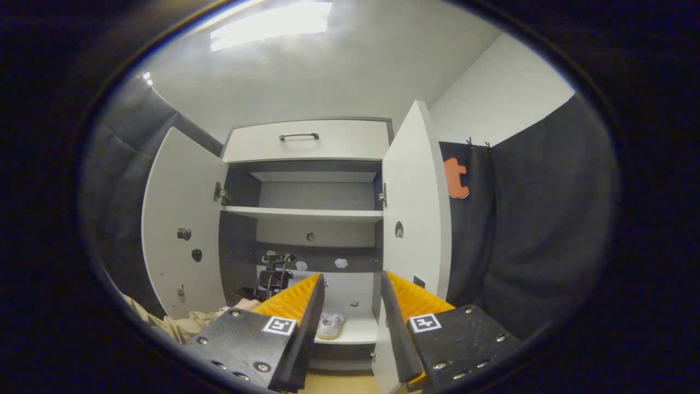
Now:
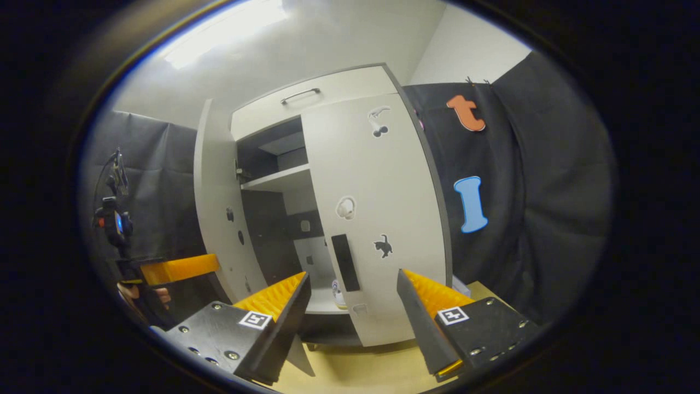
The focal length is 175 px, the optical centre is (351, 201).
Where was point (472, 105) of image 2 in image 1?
[463, 170]
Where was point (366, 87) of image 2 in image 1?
[363, 145]
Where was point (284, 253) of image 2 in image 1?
[246, 276]
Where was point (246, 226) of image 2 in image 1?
[217, 244]
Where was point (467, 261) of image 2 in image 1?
hidden
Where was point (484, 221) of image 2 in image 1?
hidden
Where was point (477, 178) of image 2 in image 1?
hidden
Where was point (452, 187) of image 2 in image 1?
hidden
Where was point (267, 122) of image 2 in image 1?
[262, 154]
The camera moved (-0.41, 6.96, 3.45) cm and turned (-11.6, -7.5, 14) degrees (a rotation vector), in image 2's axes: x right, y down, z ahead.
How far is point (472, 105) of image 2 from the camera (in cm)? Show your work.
In image 1: (463, 170)
Lens distortion: too large to triangulate
Estimated depth ≈ 65.0 cm
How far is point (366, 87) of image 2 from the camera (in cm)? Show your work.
In image 1: (363, 145)
Lens distortion: too large to triangulate
Estimated depth ≈ 37.0 cm
